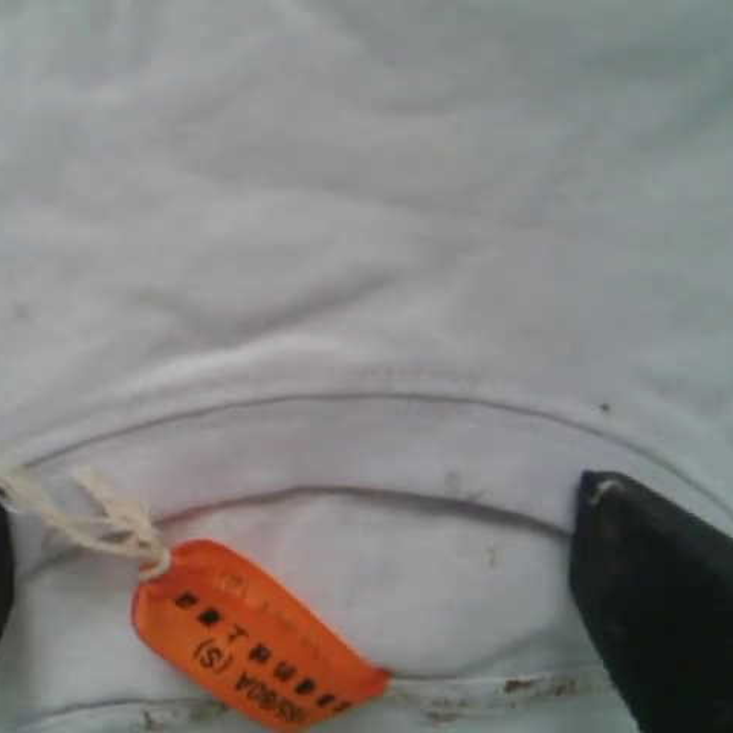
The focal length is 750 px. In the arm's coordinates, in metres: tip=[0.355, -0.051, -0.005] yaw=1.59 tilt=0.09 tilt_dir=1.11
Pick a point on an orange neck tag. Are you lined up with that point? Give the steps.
Orange neck tag: pixel (257, 642)
Going straight down, the gripper lands at: (288, 504)
Error right in the picture ≈ -0.006 m
Error up in the picture ≈ -0.013 m
Picture right, in the arm's axes = (cos(yaw), sin(yaw)) = (cos(1.59), sin(1.59)) = (-0.019, 1.000)
Picture up, in the arm's axes = (-sin(yaw), cos(yaw)) = (-1.000, -0.019)
Move = error right × picture right + error up × picture up = -0.006 × (-0.019, 1.000) + (-0.013) × (-1.000, -0.019) = (0.013, -0.006) m
Target = tip + move = (0.355, -0.051) + (0.013, -0.006) = (0.368, -0.057) m
Distance to move = √(0.013² + (-0.006)²) = 0.014 m
Lined up (within 0.02 m)? 0.014 < 0.02, so yes
